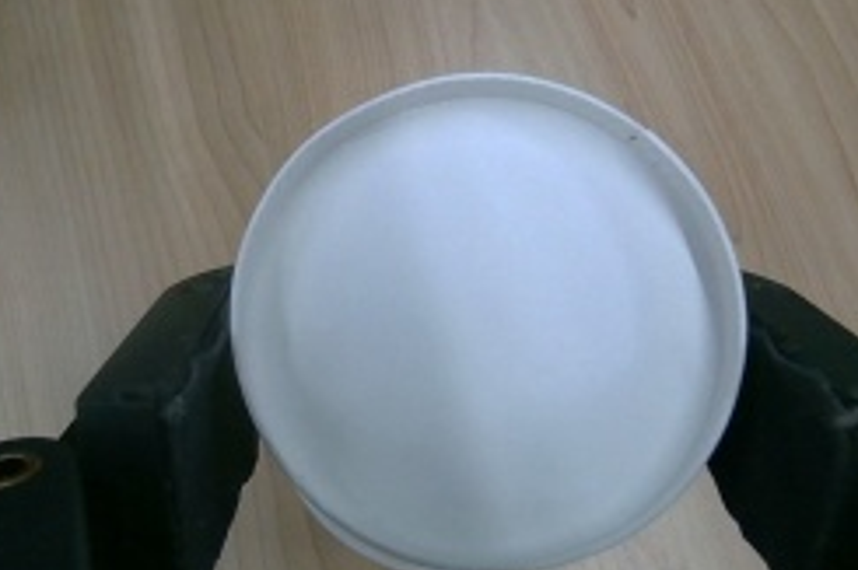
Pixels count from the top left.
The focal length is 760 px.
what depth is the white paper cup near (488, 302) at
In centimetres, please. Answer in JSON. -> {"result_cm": 8.1}
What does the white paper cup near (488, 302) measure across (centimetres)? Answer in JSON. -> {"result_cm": 5.2}
